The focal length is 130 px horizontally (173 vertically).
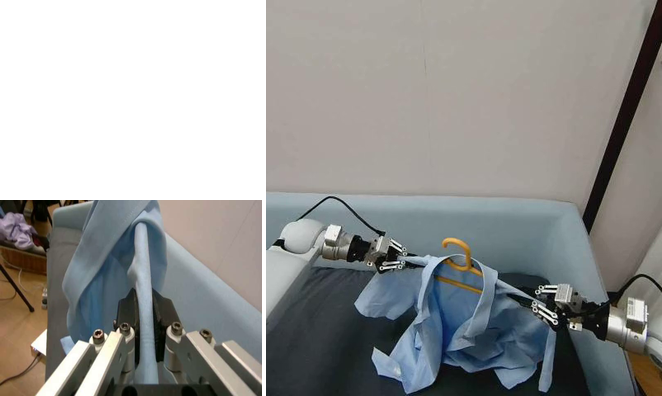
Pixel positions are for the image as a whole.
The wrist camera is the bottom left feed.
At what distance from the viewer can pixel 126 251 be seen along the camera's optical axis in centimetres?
15.7

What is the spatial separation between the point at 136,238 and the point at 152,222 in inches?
0.91

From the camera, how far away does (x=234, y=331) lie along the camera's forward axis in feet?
1.68

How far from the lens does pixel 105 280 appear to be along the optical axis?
0.17 metres

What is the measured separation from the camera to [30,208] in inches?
69.09

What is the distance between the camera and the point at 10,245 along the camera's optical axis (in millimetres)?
1152

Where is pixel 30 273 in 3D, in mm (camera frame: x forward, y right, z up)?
(1292, -972, 185)

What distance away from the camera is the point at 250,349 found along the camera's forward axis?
46.7 cm

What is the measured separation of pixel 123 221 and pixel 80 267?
0.07 meters

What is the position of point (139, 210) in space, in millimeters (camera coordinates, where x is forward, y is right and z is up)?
(143, 10, 73)

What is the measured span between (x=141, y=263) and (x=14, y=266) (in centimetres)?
157.9

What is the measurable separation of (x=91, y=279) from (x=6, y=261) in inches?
60.07

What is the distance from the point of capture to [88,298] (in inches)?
6.79

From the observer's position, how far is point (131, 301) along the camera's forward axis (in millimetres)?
119
